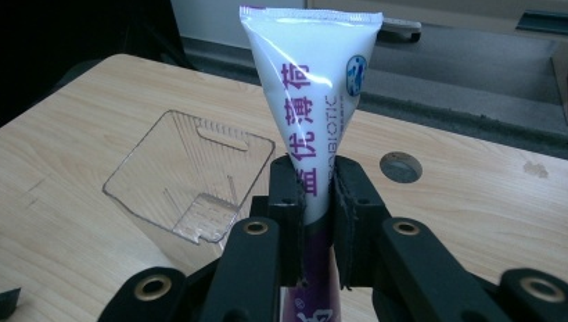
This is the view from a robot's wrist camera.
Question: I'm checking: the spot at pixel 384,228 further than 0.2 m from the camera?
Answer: No

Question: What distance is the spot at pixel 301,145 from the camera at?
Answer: 8.8 cm

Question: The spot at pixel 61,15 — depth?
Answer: 125.1 cm

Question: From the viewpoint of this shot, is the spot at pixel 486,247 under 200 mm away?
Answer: No

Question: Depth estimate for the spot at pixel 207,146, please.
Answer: 27.8 cm

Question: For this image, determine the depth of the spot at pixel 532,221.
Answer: 30.8 cm

